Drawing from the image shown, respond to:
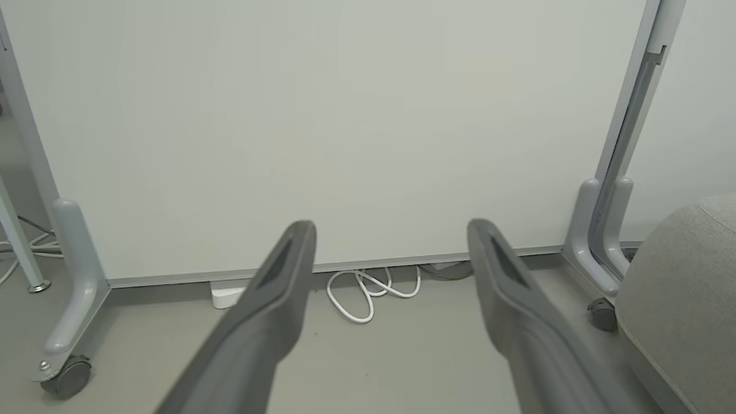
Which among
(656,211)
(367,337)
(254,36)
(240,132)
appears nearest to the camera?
(254,36)

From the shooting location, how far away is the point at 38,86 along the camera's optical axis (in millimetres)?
600

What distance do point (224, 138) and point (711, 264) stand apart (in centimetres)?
70.3

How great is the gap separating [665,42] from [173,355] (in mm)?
1018

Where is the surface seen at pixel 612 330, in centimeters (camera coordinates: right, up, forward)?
(47.6, -24.2, 74.9)

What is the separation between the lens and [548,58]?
26.00 inches

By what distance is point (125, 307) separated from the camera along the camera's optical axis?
818mm

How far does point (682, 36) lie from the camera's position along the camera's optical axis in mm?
662

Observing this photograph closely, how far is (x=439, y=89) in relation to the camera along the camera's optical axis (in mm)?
667

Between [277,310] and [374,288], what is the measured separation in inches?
31.22

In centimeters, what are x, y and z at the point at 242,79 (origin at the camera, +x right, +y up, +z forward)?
(-18.7, 19.2, 62.5)

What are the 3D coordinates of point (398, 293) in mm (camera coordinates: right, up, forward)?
(65, -181, 845)

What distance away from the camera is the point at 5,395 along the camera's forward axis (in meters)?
0.646

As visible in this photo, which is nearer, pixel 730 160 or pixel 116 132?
pixel 116 132

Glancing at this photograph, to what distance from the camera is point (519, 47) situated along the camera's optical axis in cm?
64.7

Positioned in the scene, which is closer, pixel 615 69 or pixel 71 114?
pixel 71 114

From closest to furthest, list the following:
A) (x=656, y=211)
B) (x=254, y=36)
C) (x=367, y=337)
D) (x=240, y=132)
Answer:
1. (x=254, y=36)
2. (x=240, y=132)
3. (x=367, y=337)
4. (x=656, y=211)

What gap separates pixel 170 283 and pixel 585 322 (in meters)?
0.802

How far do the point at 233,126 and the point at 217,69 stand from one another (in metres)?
0.089

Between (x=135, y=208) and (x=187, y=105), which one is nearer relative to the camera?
(x=187, y=105)

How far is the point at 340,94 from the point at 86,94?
367mm

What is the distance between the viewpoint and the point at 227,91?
2.072ft

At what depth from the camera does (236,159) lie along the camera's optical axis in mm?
687
